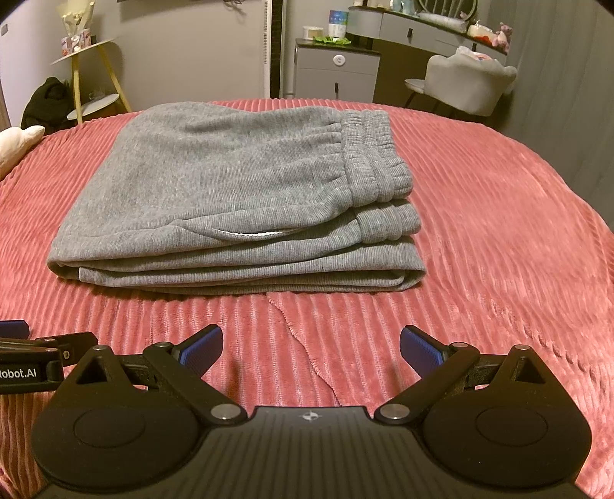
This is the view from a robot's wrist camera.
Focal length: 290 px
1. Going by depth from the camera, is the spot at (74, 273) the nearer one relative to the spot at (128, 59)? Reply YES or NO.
YES.
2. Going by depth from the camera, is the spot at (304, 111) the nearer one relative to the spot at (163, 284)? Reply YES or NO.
NO.
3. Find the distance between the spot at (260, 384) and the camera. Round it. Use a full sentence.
In this image, the depth of the spot at (260, 384) is roughly 0.17 m.
